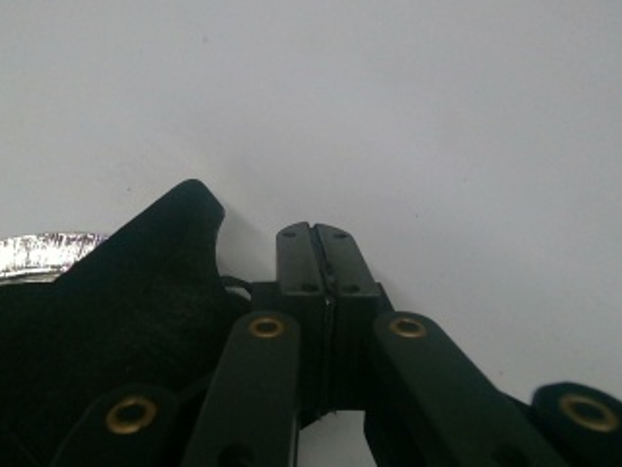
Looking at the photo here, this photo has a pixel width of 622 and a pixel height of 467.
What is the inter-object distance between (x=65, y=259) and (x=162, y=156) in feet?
0.152

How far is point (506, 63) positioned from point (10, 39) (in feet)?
0.635

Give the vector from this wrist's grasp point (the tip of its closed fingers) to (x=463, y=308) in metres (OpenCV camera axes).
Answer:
(0.045, 0.015, 0.012)

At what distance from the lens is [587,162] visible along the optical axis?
15.5 centimetres

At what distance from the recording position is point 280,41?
166 millimetres

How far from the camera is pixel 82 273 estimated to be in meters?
0.088

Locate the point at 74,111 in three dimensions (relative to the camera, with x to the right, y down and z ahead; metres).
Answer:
(-0.083, -0.043, 0.140)

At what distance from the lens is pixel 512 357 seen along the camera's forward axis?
0.396 feet

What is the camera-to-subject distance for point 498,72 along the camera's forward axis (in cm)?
17.0

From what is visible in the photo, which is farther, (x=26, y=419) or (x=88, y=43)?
(x=88, y=43)

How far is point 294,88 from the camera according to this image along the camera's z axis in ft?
0.510

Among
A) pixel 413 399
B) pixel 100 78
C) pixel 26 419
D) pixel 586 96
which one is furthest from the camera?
pixel 586 96

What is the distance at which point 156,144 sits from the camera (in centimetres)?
13.8

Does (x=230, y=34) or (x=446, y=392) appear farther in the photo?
(x=230, y=34)

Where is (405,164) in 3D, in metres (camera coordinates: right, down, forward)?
(0.031, -0.023, 0.146)

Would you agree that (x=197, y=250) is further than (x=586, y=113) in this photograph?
No

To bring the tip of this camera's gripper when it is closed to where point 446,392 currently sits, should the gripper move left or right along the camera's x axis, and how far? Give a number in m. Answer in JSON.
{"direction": "right", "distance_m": 0.019}

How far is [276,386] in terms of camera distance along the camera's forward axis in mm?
56

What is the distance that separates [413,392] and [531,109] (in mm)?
142

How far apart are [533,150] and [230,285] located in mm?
119

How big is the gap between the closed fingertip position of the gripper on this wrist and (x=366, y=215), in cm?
3.2

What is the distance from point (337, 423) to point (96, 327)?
0.183 ft

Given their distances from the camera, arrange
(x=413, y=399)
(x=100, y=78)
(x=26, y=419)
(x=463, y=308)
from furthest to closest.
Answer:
(x=100, y=78), (x=463, y=308), (x=26, y=419), (x=413, y=399)

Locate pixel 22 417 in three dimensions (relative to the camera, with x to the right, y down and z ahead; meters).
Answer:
(-0.057, 0.036, 0.078)

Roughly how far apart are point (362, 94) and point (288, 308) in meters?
0.107

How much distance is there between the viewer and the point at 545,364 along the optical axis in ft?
0.397

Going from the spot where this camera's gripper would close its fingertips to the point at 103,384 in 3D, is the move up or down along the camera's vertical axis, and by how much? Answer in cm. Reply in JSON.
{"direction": "down", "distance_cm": 2.4}
